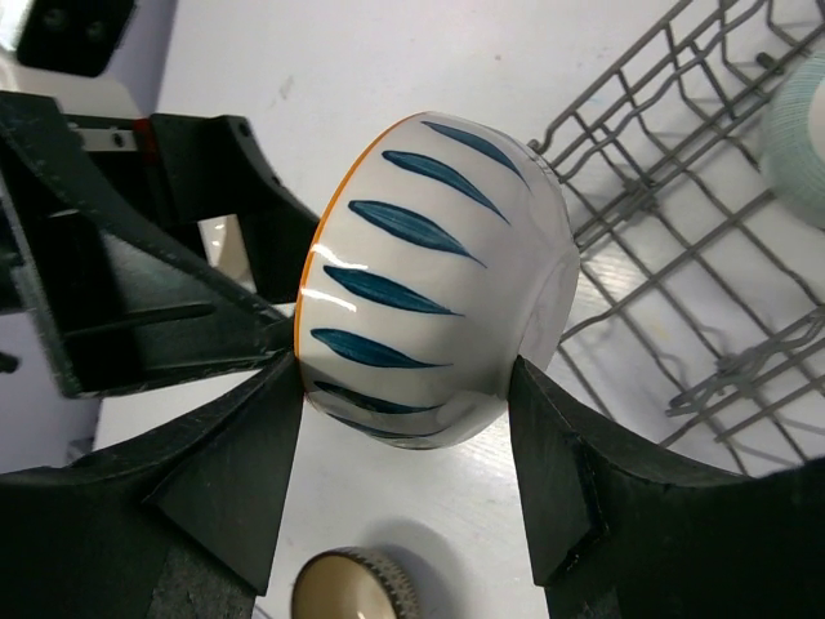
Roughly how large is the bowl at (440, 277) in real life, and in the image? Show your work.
True size ~ 9.6 cm
Edge pixels: (382, 440), (493, 130)
Apparent size = sqrt((493 - 382)**2 + (440 - 130)**2) = 329 px
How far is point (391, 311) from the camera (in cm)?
12.4
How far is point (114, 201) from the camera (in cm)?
16.5
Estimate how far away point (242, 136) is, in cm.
26.1
